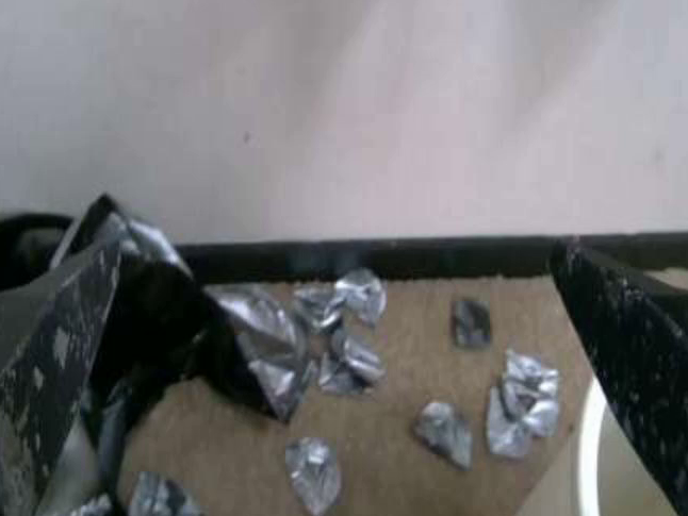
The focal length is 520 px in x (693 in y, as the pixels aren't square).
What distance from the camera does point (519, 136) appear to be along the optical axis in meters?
0.541

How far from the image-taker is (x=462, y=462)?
1.839ft

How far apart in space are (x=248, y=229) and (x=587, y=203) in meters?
0.379

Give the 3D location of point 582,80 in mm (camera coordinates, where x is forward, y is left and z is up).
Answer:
(506, -219, 124)

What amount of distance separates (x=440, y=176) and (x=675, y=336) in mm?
472

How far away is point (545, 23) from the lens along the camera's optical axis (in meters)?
0.464

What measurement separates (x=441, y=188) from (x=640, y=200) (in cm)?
23.1

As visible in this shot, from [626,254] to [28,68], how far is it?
0.678 metres

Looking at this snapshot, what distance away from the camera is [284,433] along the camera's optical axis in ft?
1.760

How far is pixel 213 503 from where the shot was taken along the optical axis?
1.601 feet

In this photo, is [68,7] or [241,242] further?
[241,242]

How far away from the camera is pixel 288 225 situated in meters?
0.571

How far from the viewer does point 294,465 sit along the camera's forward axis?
523 mm

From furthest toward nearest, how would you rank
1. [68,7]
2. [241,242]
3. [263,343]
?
[241,242] > [263,343] > [68,7]

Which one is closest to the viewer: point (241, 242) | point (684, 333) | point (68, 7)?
point (684, 333)

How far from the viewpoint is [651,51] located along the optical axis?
19.46 inches

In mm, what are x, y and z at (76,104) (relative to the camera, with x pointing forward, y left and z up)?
(429, 233, 100)

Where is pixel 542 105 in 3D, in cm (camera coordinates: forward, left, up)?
(51.9, -18.8, 11.0)

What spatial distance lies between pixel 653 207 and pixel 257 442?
19.10 inches

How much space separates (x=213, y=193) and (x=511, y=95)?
0.975 feet

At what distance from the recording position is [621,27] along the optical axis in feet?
1.559

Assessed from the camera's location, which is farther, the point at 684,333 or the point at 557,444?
the point at 557,444
